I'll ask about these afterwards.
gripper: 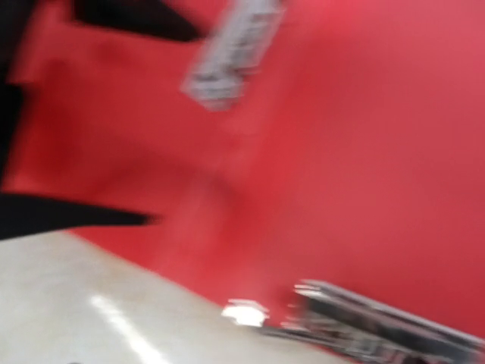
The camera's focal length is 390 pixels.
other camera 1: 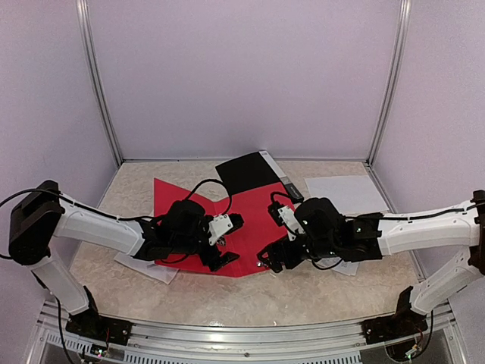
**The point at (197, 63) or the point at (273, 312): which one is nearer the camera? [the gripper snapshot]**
The point at (273, 312)

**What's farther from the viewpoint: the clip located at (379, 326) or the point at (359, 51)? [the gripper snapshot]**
The point at (359, 51)

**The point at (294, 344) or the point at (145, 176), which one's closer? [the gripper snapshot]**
The point at (294, 344)

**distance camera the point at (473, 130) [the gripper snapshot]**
198 millimeters

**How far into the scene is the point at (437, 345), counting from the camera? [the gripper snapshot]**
171 millimeters

